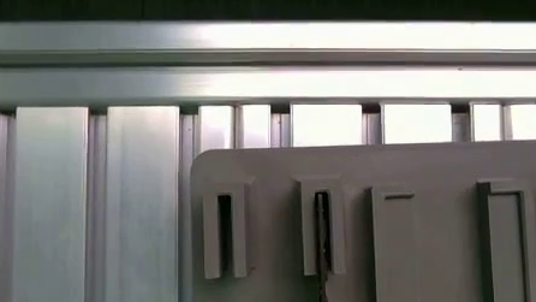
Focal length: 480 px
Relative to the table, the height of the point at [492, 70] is 0.0 cm.
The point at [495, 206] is 1.6 cm above the table.
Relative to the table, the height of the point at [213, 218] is 2.9 cm.
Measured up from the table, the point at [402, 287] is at 1.6 cm.
